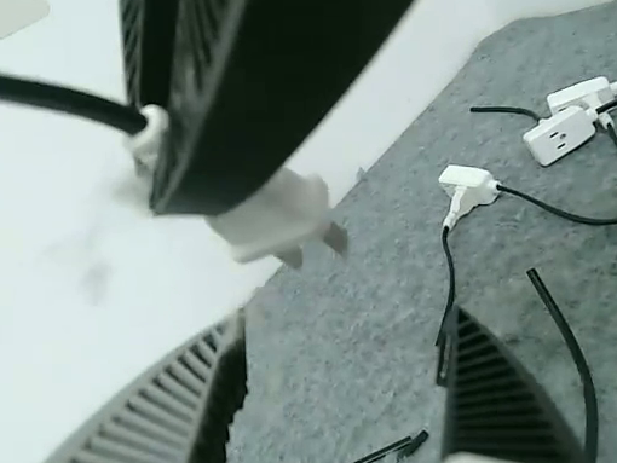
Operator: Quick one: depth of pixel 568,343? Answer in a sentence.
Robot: Measured from the camera, pixel 568,343 is 32.7 centimetres away.
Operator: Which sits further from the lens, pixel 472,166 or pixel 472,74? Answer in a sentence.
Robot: Of the pair pixel 472,74 and pixel 472,166, the one farther out is pixel 472,74.
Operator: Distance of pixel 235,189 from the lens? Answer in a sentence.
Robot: Measured from the camera, pixel 235,189 is 8.5 centimetres away.
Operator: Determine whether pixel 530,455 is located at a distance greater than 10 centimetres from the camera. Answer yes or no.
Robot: No
